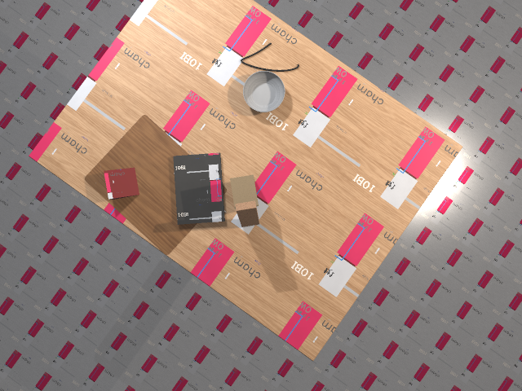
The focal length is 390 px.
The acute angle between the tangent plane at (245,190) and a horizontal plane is 0°.
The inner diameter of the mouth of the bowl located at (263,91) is 4.5 inches.
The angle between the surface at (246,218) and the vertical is 18°.
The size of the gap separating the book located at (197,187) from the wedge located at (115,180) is 4.1 inches.
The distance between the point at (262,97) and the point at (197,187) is 12.5 inches.
